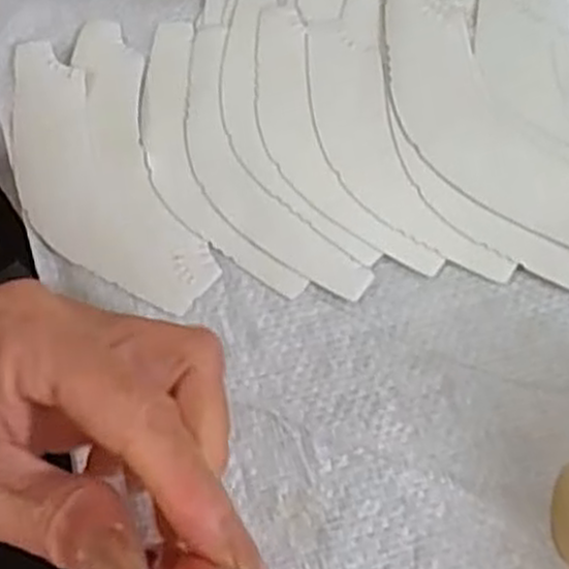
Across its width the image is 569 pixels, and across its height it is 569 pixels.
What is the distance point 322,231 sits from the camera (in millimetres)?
298

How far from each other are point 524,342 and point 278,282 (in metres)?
0.085

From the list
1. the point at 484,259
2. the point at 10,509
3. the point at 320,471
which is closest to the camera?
the point at 10,509

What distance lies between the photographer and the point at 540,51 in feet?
1.071

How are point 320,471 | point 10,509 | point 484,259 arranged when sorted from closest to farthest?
point 10,509 → point 320,471 → point 484,259

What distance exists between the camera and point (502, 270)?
302 millimetres

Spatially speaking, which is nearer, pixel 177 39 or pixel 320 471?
pixel 320 471

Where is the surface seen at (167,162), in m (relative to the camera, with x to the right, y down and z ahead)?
(-0.043, -0.045, 0.297)

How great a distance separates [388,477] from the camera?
0.277 m

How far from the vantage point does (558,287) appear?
0.990 feet

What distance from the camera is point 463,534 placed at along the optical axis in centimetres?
27.6

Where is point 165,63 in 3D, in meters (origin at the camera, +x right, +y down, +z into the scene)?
(-0.046, -0.086, 0.312)

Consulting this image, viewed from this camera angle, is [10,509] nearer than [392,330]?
Yes

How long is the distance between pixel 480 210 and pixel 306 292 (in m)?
0.069

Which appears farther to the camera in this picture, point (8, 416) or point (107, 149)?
point (107, 149)

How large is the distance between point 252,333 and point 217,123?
8.0 centimetres

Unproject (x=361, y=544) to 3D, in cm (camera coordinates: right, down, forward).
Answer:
(2.3, 7.8, 27.0)

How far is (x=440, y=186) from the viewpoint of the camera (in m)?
0.303

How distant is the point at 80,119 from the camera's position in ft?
0.975

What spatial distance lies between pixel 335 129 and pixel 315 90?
0.71 inches

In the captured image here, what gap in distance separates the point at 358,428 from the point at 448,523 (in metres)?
0.038

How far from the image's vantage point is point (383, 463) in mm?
278

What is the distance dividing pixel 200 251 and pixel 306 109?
0.068m
